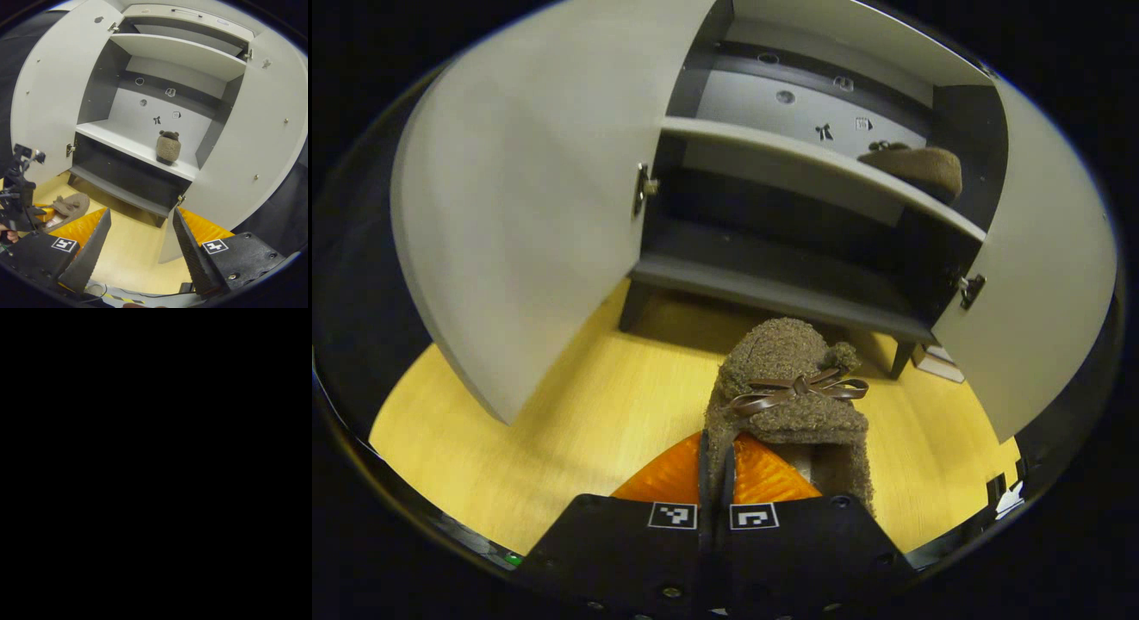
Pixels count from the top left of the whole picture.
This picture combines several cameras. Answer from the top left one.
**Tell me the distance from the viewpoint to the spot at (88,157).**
62.4cm

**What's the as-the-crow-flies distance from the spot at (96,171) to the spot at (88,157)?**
12.2cm

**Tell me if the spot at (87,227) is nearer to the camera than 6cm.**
No

